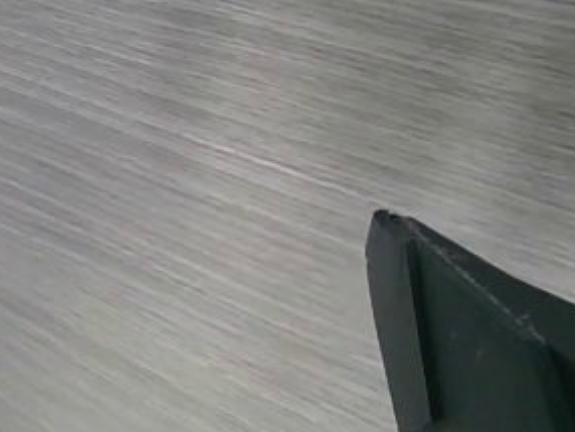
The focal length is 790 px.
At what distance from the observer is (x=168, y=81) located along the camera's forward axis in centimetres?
28.8

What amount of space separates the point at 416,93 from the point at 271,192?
61mm

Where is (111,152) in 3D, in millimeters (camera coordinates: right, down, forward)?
(-69, -25, 304)

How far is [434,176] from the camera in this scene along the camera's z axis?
0.823ft

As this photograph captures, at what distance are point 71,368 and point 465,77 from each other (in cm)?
19.9

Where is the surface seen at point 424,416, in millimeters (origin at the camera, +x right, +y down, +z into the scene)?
(21, 31, 130)

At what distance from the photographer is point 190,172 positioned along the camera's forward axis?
0.951ft

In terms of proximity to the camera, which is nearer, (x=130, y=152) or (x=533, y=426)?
(x=533, y=426)

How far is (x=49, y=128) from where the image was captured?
317 mm

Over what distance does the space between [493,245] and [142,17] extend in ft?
0.484

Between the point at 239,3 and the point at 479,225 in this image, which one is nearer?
the point at 479,225

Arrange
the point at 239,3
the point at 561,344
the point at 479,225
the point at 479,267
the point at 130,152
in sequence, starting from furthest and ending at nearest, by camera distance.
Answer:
the point at 130,152, the point at 239,3, the point at 479,225, the point at 479,267, the point at 561,344

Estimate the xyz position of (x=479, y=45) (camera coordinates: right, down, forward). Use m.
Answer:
(0.056, -0.051, 0.238)

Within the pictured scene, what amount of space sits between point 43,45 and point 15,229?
0.266 feet

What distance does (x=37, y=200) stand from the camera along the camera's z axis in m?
0.325

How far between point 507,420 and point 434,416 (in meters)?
0.029

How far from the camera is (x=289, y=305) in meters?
0.281

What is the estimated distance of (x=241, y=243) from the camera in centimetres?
28.5

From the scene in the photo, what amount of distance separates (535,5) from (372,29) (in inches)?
1.91

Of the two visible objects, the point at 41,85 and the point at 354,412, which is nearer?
the point at 354,412

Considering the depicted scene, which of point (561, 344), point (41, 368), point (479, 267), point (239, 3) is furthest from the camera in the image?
point (41, 368)

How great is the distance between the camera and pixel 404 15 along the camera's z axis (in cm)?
24.6

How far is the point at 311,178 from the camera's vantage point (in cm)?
26.9
